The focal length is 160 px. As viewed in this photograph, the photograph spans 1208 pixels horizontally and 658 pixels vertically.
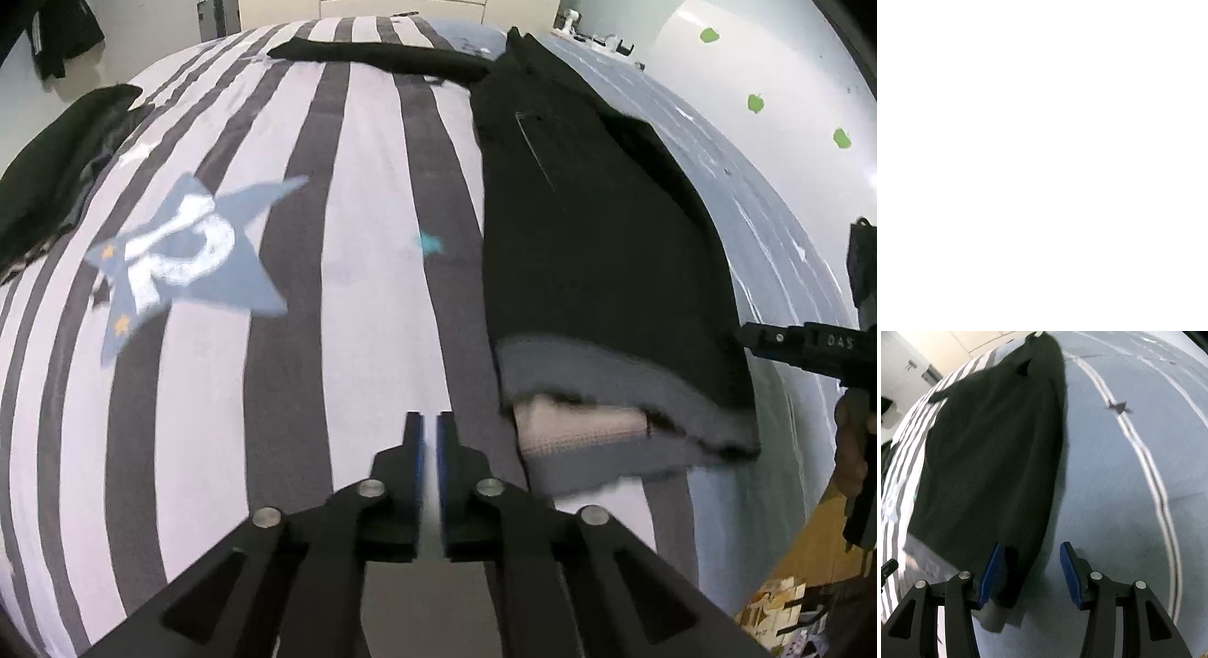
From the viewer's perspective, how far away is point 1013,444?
179mm

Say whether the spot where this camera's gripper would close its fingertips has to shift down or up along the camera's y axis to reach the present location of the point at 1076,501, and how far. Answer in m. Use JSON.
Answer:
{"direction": "up", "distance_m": 0.040}

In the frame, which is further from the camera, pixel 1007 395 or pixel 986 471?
pixel 1007 395

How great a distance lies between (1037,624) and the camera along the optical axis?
0.115m

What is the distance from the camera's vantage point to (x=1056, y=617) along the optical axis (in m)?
0.114

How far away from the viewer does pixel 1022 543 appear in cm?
13.8

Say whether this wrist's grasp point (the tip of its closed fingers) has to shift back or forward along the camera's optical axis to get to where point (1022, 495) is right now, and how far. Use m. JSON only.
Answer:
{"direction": "forward", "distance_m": 0.027}

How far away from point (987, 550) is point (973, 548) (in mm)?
17

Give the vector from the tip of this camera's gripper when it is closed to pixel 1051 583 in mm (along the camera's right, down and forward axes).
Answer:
(20, 36, 3)

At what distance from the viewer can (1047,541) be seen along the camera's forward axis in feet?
0.469

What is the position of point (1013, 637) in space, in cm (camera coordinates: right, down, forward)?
(-2.9, 15.4, 11.3)

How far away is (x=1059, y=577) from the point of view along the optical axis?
0.129 m

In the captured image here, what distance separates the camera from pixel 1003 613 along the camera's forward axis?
0.123 m

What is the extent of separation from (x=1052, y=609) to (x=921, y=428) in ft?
2.389

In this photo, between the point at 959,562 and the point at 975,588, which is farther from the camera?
the point at 959,562

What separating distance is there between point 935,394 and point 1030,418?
0.653 metres

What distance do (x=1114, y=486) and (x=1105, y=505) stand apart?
0.068 feet

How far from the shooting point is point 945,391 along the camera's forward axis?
0.457 metres

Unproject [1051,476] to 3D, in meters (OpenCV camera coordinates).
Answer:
(0.007, -0.019, 0.159)

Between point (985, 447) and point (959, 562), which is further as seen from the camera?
point (985, 447)

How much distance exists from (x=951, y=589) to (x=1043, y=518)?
10.4 cm

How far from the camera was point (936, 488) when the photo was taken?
0.617 ft

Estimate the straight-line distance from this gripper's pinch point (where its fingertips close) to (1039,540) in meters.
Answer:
0.019

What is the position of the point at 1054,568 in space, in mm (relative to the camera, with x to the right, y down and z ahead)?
(10, 68, 133)

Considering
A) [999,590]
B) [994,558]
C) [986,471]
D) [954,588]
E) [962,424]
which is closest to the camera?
[954,588]

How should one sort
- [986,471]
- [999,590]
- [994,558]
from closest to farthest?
[994,558], [999,590], [986,471]

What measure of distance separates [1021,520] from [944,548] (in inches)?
4.01
